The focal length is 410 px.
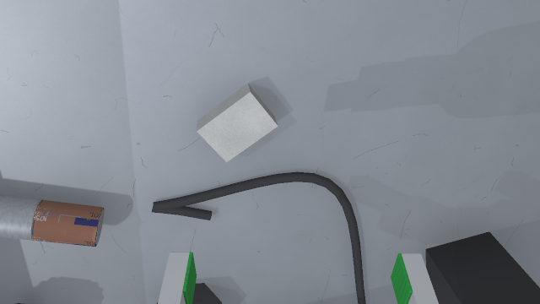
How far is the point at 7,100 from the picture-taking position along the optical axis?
193mm

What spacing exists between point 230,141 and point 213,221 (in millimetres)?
62

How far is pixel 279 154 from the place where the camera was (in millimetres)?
229

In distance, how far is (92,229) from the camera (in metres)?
0.21

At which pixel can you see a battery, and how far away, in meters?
[50, 221], 0.207 meters

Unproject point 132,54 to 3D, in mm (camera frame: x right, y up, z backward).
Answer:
(-63, 45, -190)

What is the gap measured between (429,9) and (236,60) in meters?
0.10

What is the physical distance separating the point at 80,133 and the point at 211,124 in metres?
0.07

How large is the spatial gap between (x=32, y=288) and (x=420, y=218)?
245mm

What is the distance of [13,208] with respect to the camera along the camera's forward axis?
20.5 cm

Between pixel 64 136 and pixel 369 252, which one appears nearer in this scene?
pixel 64 136

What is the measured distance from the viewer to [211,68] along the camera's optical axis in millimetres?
199

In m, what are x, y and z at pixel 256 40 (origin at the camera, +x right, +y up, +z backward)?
(-0.006, 0.053, -0.195)

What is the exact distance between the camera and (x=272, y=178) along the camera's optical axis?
230mm

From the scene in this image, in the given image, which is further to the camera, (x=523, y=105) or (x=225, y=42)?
(x=523, y=105)

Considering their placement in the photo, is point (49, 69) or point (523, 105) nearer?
point (49, 69)

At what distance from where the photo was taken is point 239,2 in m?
0.19

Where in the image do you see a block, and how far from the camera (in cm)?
(236,123), 20.3 cm

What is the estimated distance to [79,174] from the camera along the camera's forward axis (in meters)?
0.22
